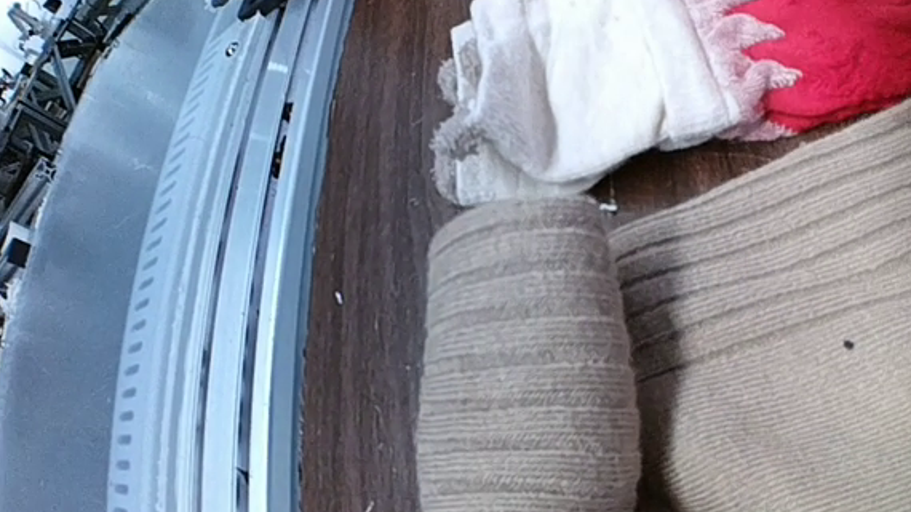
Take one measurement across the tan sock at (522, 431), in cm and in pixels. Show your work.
Actual size ≈ 3.3 cm
Opposite edges: (417, 436), (639, 426)
Apparent size = √((639 - 417)² + (436 - 426)²) = 222 px
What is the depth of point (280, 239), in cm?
17.2
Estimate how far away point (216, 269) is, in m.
0.189
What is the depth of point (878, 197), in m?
0.082
